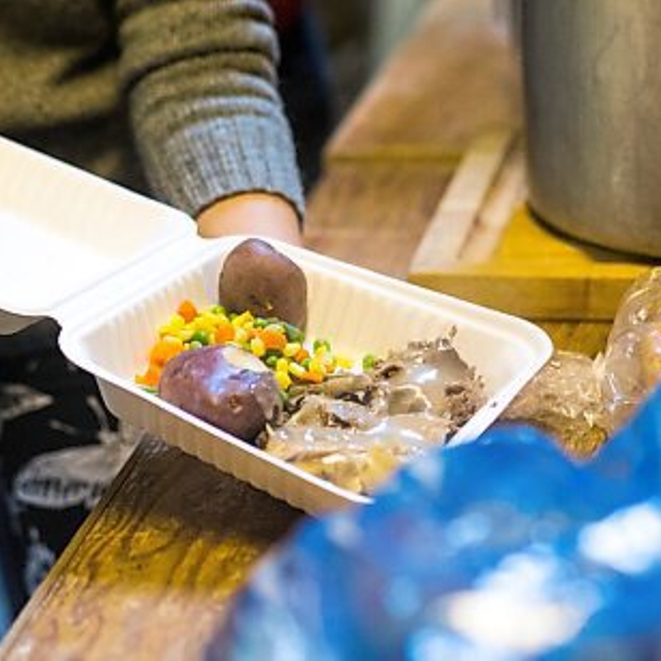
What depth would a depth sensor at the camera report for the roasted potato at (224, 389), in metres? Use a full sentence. The distance between the lens and the roasted potato at (224, 389) is 1.19 m.
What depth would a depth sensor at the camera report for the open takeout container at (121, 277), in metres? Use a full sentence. The distance between the lens and the open takeout container at (121, 277) is 1.30 m.
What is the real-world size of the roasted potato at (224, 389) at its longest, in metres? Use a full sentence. In the real world, the longest dimension of the roasted potato at (224, 389) is about 0.06 m.
